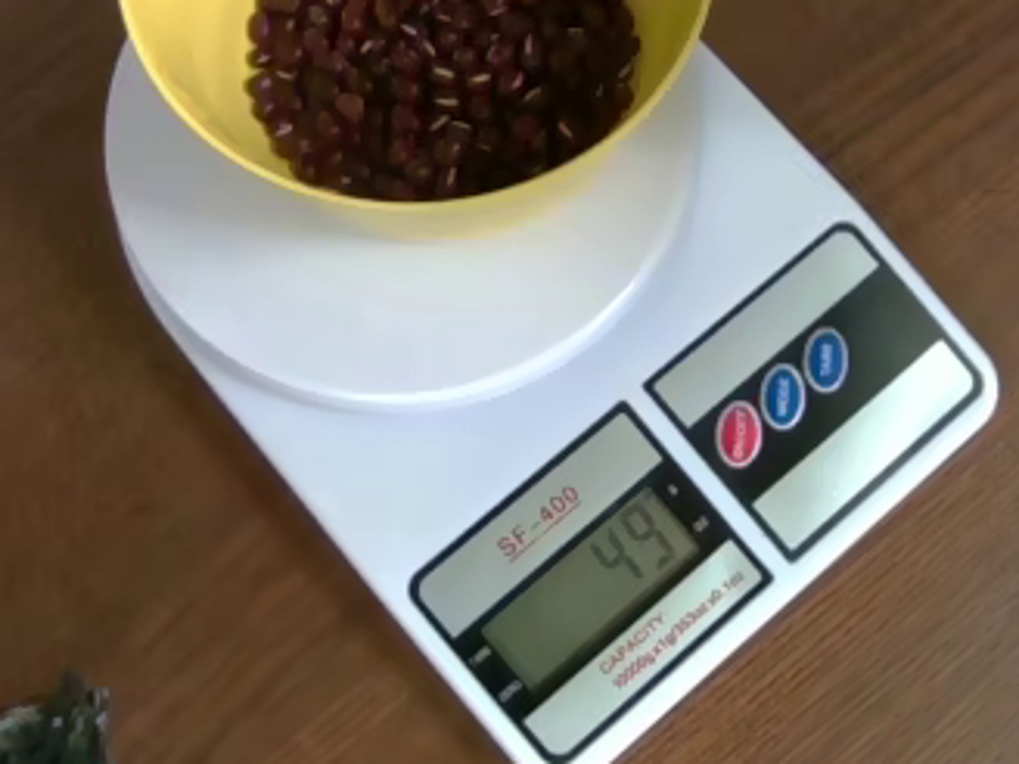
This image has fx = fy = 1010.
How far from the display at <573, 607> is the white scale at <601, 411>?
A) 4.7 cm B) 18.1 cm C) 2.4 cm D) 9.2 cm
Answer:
A)
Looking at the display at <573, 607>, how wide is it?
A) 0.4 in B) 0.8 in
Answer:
B)
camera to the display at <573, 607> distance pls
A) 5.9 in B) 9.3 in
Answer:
B)
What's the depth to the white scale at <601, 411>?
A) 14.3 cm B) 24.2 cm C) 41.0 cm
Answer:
B)
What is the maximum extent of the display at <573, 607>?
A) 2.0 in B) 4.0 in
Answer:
A)
